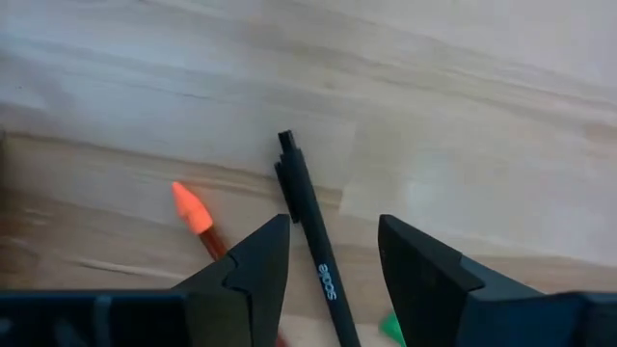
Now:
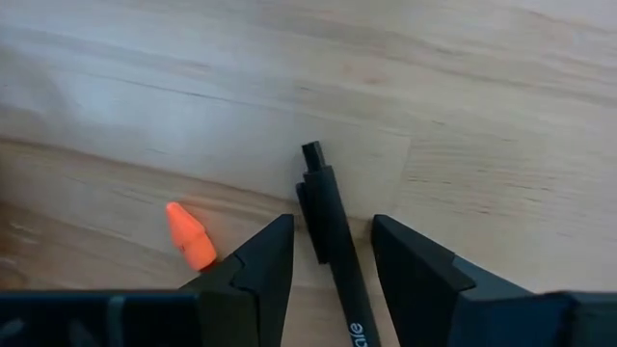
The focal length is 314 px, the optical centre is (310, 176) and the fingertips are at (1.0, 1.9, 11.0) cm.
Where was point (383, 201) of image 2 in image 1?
[338, 173]
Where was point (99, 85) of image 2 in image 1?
[103, 87]
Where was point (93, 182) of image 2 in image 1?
[101, 169]
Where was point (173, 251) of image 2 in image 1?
[177, 221]
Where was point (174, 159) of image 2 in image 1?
[173, 147]
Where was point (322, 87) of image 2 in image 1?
[291, 89]
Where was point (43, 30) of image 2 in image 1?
[47, 39]
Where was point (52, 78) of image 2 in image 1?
[58, 81]
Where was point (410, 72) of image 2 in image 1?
[355, 80]
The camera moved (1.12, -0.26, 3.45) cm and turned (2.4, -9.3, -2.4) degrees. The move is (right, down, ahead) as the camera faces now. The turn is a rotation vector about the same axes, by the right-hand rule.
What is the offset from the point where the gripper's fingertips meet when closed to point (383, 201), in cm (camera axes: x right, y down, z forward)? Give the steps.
Match in image 1: (338, 173)
Lens distortion: small
Corrected for the turn = (338, 173) rotated by (-2.4, 9.3, 2.4) degrees = (390, 189)
Parallax in y = 189 - 201 = -12 px
Pixels from centre = 189 - 176 = 13 px
Depth = (focal length * move down - pixels from centre * move ahead) / parallax = (314 * (-0.26) - 13 * 3.45) / (-12) = (-81.64 - 44.85) / (-12) = -126.49 / (-12) = 10.5 cm
Right of the camera = (x - centre x) * depth / focal length = (383 - 310) * 10.5 / 314 = 2.4 cm
Down from the camera = (y - centre y) * depth / focal length = (201 - 176) * 10.5 / 314 = 0.8 cm
Offset = (right, down, depth) - fingertips = (2.4, 0.8, 10.5) - (1.0, 1.9, 11.0) = (1.4, -1.1, -0.5) cm
Between the fingers? maybe
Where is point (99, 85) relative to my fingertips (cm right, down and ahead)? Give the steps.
Match in image 1: (103, 87)
Lens distortion: small
Corrected for the turn = (103, 87) rotated by (-2.4, 9.3, 2.4) degrees = (174, 101)
Parallax in x = 174 - 99 = 75 px
Pixels from centre = 174 - 310 = -136 px
Depth = (focal length * move right - pixels from centre * move ahead) / parallax = (314 * 1.12 - (-136) * 3.45) / 75 = (351.68 - (-469.2)) / 75 = 820.88 / 75 = 10.9 cm
Right of the camera = (x - centre x) * depth / focal length = (99 - 310) * 10.9 / 314 = -7.3 cm
Down from the camera = (y - centre y) * depth / focal length = (85 - 176) * 10.9 / 314 = -3.2 cm
Offset = (right, down, depth) - fingertips = (-7.3, -3.2, 10.9) - (1.0, 1.9, 11.0) = (-8.3, -5.1, -0.1) cm
Between the fingers? no
